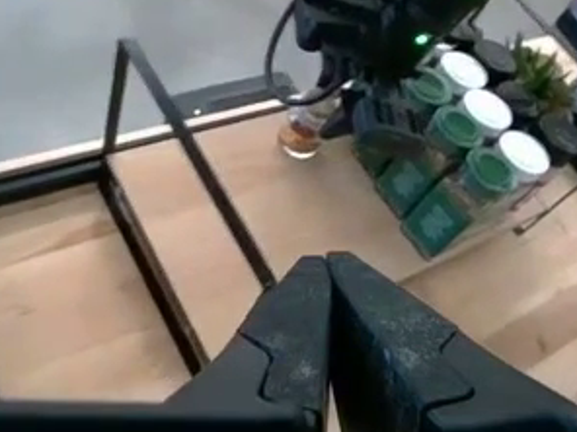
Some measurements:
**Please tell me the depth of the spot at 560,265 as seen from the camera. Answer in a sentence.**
I'd say 693 mm.

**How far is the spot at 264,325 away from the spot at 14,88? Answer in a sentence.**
I'd say 1652 mm.

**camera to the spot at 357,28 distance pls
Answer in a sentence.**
It's about 449 mm away.

